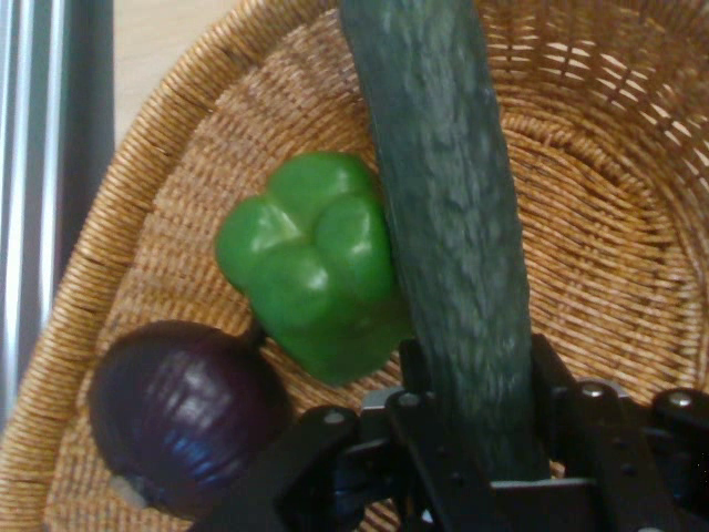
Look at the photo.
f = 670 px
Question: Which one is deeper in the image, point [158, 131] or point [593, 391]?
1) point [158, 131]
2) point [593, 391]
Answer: 1

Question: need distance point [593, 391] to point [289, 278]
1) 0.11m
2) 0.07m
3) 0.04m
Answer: 1

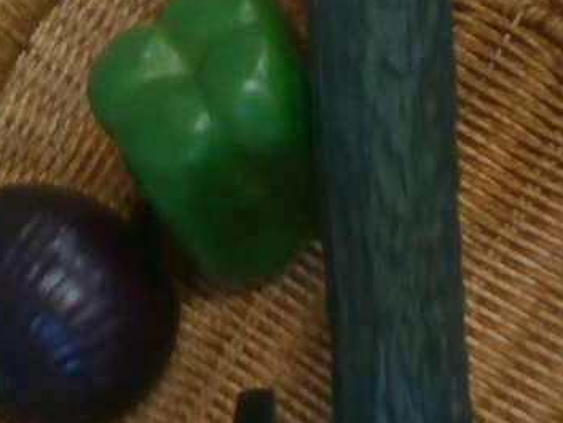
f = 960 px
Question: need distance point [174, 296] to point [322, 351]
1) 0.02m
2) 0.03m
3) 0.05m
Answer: 3

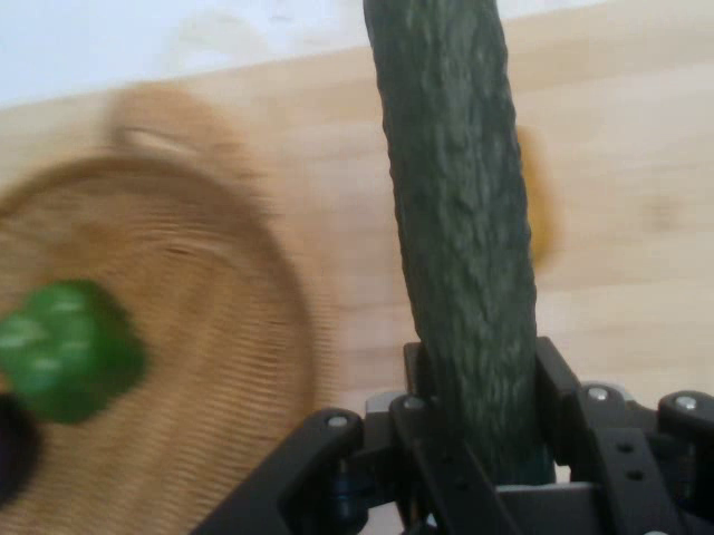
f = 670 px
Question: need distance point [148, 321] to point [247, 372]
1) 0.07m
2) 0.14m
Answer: 1

